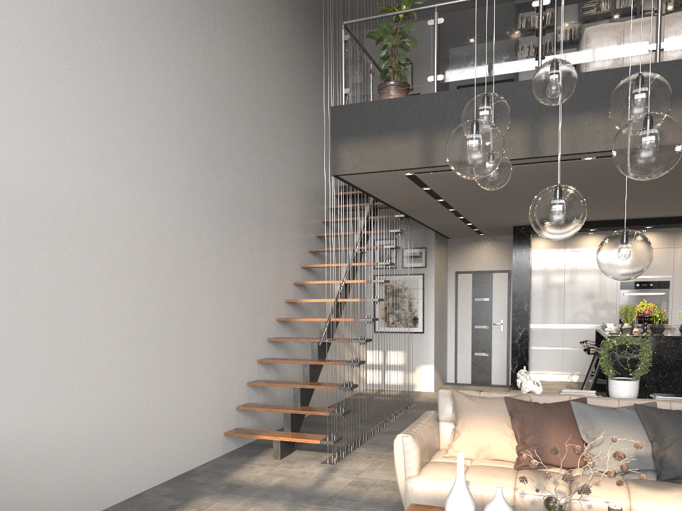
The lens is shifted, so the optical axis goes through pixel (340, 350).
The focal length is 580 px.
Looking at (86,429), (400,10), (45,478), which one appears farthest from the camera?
(400,10)

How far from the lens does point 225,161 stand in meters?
5.75

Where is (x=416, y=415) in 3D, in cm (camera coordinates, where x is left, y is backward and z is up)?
(-101, -775, -87)

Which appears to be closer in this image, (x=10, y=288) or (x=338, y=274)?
(x=10, y=288)

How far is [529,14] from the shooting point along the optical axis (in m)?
4.61

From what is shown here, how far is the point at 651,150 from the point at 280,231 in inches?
205

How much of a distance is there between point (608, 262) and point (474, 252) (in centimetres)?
802

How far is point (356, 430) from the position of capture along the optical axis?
629 cm

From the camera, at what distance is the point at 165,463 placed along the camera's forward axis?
16.3ft

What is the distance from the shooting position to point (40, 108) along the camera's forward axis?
3.72 meters

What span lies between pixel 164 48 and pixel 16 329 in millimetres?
2743

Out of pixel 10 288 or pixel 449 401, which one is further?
pixel 449 401

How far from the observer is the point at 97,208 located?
13.7 ft

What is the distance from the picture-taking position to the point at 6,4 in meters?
3.47

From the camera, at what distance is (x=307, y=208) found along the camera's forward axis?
25.0ft

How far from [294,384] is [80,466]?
7.92 feet

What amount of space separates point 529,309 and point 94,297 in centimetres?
664

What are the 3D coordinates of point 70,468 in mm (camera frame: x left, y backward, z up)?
(1859, -4003, -814)

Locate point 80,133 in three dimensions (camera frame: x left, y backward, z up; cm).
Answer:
(180, -403, 150)

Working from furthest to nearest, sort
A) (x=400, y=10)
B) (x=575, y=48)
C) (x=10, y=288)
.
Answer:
(x=400, y=10), (x=575, y=48), (x=10, y=288)

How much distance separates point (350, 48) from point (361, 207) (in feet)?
10.6

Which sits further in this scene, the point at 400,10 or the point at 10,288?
the point at 400,10

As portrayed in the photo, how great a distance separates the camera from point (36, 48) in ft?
12.0
